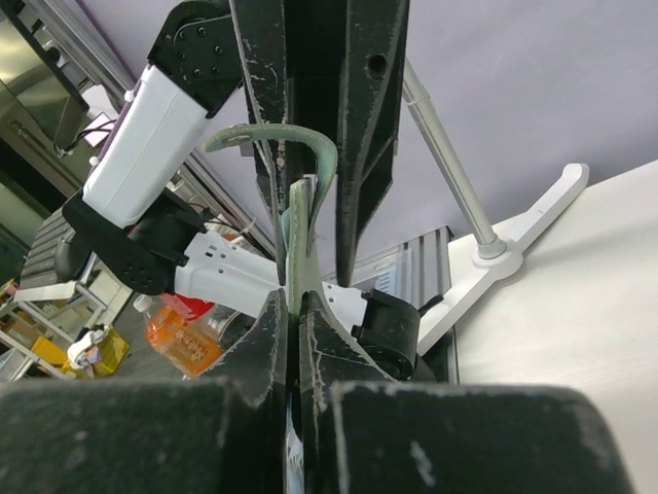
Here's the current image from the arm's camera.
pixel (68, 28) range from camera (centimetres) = 61
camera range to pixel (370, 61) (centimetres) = 17
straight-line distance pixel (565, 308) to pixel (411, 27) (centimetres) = 39
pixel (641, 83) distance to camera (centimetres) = 57
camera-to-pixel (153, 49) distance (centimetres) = 28
